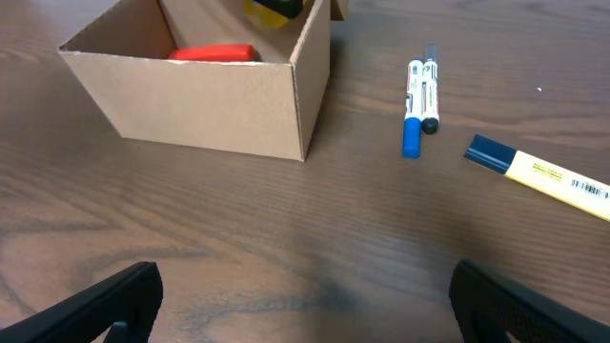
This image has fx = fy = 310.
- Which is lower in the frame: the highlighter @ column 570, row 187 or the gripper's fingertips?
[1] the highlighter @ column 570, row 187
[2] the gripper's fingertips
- [2] the gripper's fingertips
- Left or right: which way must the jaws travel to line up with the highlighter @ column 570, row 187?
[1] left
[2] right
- [2] right
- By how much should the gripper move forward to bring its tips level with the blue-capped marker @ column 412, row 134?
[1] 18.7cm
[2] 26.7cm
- [1] 18.7cm
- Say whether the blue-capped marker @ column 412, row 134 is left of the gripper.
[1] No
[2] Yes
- [1] No
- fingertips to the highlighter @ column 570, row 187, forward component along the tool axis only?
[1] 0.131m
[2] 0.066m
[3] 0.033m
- [1] 0.131m
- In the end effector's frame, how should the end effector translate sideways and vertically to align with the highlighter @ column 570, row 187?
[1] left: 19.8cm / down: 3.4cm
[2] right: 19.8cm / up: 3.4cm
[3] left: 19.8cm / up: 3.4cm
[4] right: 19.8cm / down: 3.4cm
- [4] right: 19.8cm / down: 3.4cm
